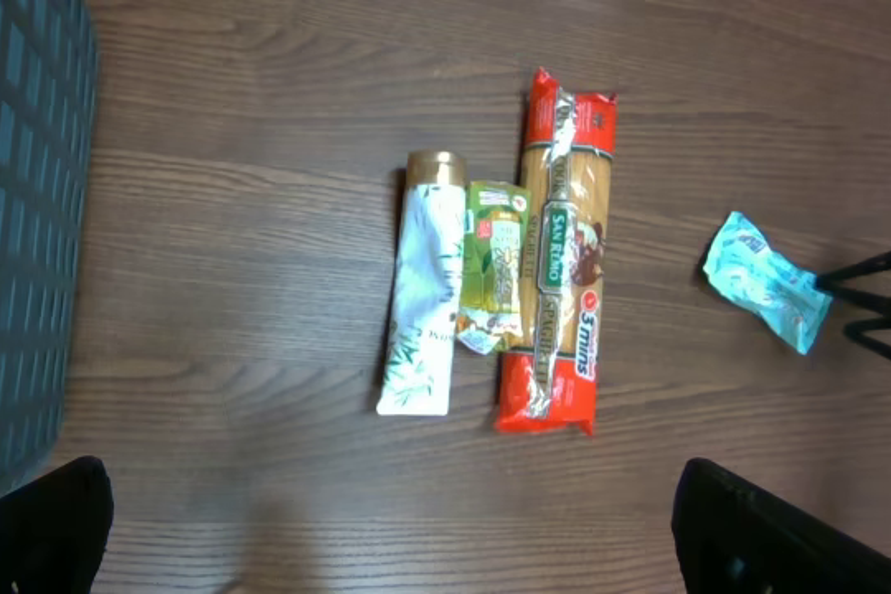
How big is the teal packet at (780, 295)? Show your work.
Real size ≈ 12.8 cm
Opposite edges: (715, 240), (818, 327)
Size in the image = √((818 − 715)² + (327 − 240)²) = 135 px
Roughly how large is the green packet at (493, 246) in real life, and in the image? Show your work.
Real size ≈ 14.0 cm
Opposite edges: (487, 354), (498, 183)
Size in the image = √((498 − 487)² + (354 − 183)²) = 171 px
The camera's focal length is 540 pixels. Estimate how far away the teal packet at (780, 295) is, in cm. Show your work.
Depth = focal length × real size / size in the image = 540 × 12.8 / 135 = 51.2 cm
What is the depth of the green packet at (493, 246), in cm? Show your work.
Depth = focal length × real size / size in the image = 540 × 14.0 / 171 = 44.2 cm
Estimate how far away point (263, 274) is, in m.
0.435
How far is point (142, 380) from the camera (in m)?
0.410
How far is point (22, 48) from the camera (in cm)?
23.7
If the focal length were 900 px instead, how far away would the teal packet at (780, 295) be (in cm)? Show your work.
Depth = focal length × real size / size in the image = 900 × 12.8 / 135 = 85.3 cm
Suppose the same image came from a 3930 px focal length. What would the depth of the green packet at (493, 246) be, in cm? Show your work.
Depth = focal length × real size / size in the image = 3930 × 14.0 / 171 = 321.8 cm
